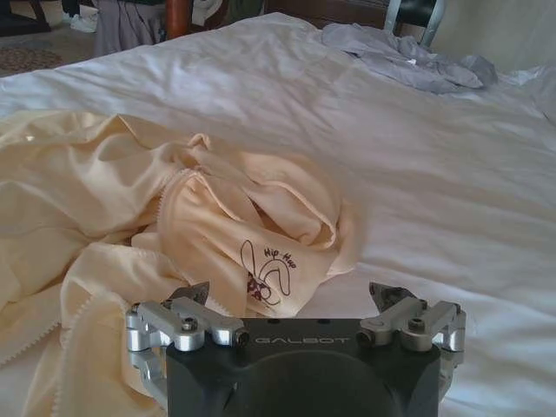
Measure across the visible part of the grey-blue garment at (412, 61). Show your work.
Physical size ≈ 58.3 cm
Edge pixels: (323, 36), (490, 84)
Size in pixels = √((490 − 323)² + (84 − 36)²) = 174 px
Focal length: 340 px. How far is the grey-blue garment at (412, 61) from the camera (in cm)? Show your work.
Depth = focal length × physical size ÷ size in pixels = 340 × 58.3 ÷ 174 = 113.9 cm
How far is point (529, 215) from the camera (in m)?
0.461
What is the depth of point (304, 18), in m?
2.834
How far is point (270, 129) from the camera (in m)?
0.590
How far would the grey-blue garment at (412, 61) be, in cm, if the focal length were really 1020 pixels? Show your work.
Depth = focal length × physical size ÷ size in pixels = 1020 × 58.3 ÷ 174 = 341.8 cm
